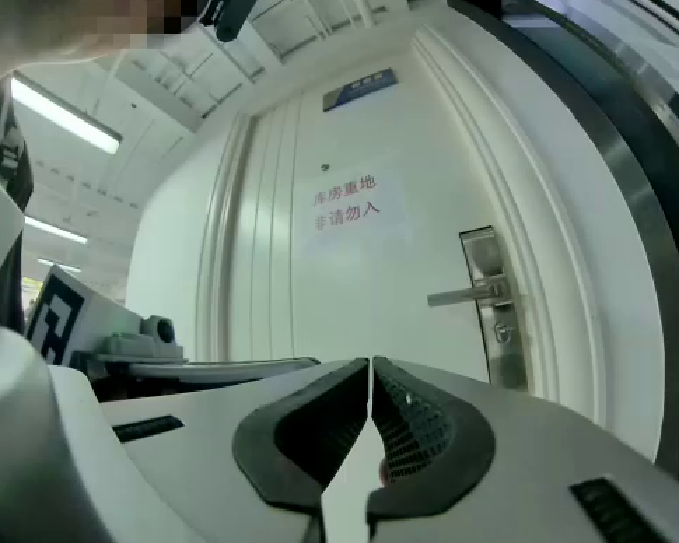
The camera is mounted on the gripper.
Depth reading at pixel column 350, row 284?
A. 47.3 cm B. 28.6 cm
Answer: A.
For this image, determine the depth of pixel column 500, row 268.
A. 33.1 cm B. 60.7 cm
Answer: A.
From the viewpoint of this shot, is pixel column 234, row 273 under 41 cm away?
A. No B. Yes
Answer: A.
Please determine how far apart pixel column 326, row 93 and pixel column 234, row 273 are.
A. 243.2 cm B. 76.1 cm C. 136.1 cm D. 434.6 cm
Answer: B.
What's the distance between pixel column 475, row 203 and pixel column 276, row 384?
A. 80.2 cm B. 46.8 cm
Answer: B.
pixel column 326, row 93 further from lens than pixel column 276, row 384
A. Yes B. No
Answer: A.
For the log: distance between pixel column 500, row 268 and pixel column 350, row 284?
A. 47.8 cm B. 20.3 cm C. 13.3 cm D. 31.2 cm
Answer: D.
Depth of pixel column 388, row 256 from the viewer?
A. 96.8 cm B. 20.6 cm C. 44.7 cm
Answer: C.
